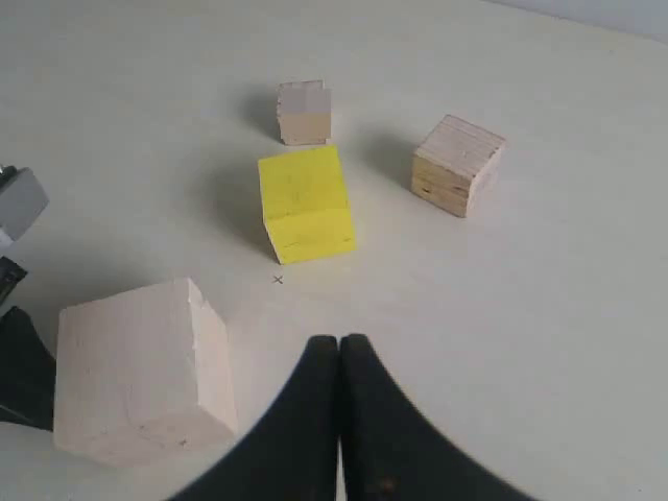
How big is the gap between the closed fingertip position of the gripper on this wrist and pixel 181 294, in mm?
209

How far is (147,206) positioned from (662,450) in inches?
16.19

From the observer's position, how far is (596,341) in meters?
0.34

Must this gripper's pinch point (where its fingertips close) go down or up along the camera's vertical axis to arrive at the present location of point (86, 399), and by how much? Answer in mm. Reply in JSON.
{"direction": "down", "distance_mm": 57}

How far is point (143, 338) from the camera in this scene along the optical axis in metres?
0.29

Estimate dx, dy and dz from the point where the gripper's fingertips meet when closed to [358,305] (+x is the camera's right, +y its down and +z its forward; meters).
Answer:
(0.018, 0.021, 0.256)

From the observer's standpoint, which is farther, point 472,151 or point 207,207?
point 207,207

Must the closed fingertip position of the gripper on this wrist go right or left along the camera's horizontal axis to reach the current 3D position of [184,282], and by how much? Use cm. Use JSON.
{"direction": "left", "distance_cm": 9.1}

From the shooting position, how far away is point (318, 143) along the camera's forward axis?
46.5cm

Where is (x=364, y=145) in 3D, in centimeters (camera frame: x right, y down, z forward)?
(2.9, -7.6, 46.1)

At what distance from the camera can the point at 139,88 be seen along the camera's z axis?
53.7 centimetres

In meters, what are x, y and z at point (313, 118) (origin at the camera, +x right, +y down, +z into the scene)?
(-0.016, -0.096, 0.438)

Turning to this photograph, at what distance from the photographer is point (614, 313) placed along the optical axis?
0.35m

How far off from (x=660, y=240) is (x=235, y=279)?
0.32 meters

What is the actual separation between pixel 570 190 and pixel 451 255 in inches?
4.44

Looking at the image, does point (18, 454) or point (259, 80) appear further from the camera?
point (259, 80)

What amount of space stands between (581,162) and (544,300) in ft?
0.44

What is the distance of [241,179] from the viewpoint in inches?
17.91

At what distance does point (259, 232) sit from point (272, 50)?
23.1 cm

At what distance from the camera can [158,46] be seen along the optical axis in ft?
1.88

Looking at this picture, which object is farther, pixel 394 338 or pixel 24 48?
pixel 24 48

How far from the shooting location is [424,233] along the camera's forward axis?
40.4 centimetres

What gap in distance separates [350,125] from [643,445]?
1.074 ft

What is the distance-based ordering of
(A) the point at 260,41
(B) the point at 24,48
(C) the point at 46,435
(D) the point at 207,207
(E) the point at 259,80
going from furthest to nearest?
(B) the point at 24,48 > (A) the point at 260,41 > (E) the point at 259,80 > (D) the point at 207,207 > (C) the point at 46,435

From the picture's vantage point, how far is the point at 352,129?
0.47 meters

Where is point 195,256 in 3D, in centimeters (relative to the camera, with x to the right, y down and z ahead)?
(-11.0, 2.1, 41.6)

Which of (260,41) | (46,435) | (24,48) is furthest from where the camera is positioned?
(24,48)
